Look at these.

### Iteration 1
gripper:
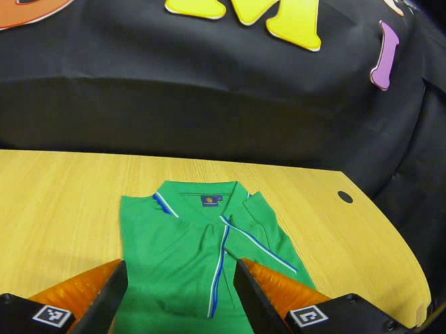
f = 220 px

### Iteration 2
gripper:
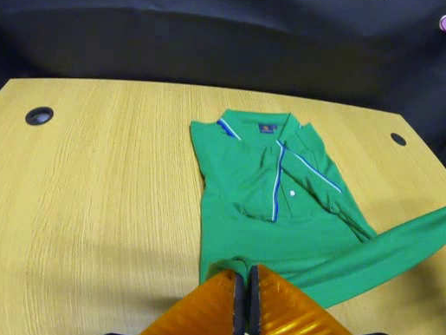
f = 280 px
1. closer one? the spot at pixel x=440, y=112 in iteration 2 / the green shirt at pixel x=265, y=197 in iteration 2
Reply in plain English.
That's the green shirt at pixel x=265, y=197 in iteration 2.
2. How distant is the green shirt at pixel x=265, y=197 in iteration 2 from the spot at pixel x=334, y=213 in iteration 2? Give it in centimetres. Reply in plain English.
Just about 10.6 cm.
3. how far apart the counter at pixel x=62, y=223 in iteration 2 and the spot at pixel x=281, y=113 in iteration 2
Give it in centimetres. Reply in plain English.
47.4 cm or so.
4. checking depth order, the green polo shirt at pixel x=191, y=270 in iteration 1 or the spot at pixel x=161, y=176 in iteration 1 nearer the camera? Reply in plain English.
Looks like the green polo shirt at pixel x=191, y=270 in iteration 1.
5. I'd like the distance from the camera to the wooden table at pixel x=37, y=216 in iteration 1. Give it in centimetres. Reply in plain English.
Roughly 20.2 cm from the viewpoint.
